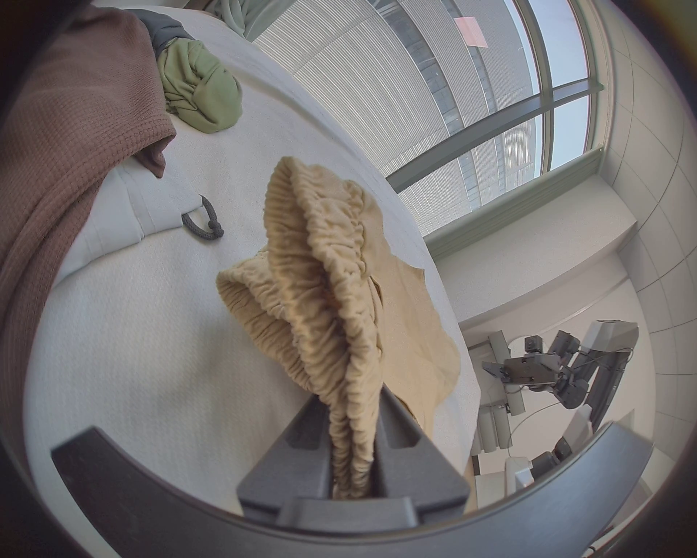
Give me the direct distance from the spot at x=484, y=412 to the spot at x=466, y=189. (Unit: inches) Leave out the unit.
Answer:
97.2
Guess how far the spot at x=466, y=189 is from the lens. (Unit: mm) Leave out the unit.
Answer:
1479
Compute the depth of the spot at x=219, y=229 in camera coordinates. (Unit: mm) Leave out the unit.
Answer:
99
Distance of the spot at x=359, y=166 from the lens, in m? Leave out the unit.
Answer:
0.559
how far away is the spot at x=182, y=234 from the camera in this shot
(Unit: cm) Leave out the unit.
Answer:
8.0
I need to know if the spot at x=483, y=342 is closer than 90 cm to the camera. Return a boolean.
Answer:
false
